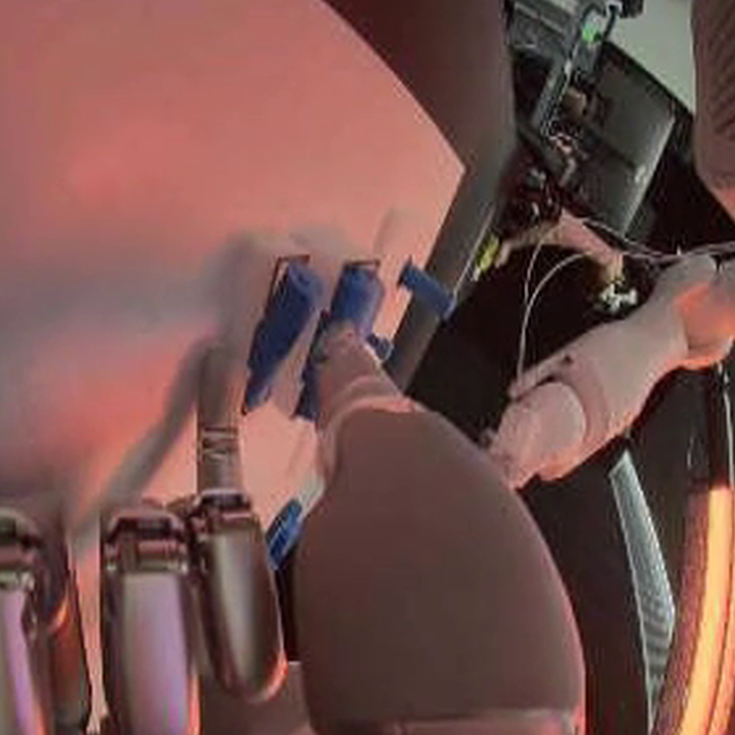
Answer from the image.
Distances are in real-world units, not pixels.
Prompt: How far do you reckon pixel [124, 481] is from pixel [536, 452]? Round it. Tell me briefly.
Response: The estimated distance from pixel [536, 452] to pixel [124, 481] is 16 in.

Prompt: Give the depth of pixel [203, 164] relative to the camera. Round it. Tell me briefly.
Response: The distance between the lens and pixel [203, 164] is 3 in.

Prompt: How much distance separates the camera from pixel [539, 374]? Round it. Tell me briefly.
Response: The camera's distance to pixel [539, 374] comes out to 18 in.

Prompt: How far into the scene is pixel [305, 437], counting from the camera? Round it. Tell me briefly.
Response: The distance from the camera to pixel [305, 437] is 11 in.

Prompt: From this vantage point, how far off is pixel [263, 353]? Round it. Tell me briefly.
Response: The camera sees pixel [263, 353] at a depth of 5 in.

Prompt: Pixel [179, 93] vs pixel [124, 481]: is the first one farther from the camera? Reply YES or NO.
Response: NO

